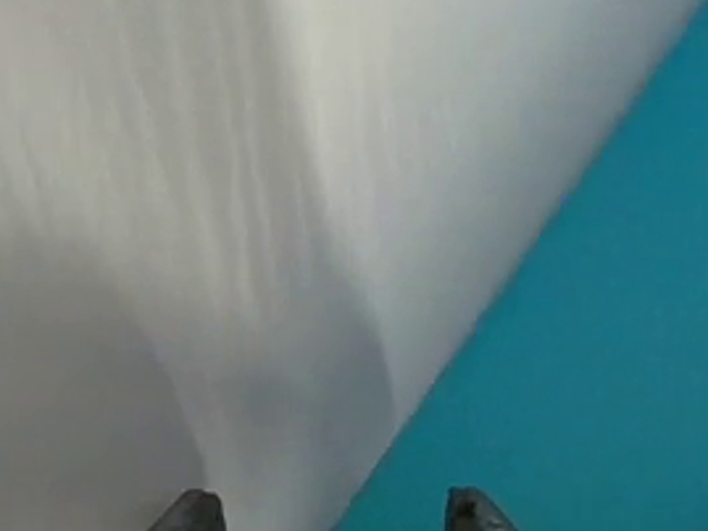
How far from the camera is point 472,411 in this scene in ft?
0.53

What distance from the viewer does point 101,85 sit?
0.12 m

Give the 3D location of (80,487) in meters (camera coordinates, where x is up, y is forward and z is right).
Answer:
(-0.027, 0.135, -0.033)

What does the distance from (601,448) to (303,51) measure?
0.06 m

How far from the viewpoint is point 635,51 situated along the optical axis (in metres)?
0.18

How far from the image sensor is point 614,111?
0.592 ft

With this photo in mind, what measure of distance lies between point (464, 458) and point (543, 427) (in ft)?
0.04

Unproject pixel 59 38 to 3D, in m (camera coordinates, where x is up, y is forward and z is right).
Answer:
(0.023, 0.120, -0.031)

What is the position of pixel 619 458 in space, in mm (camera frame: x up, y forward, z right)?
(-25, 146, 34)

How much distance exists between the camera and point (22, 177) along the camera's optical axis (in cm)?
12.1

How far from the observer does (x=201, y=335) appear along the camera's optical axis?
0.14 metres

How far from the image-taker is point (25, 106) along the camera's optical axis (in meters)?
0.12

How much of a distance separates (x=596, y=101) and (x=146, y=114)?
7.8 cm

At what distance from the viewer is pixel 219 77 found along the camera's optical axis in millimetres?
134

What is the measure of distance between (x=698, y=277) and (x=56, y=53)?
0.09m

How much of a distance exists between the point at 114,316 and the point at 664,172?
0.275 feet

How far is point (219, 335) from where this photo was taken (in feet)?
0.47

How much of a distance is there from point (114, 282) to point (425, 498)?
0.06 m
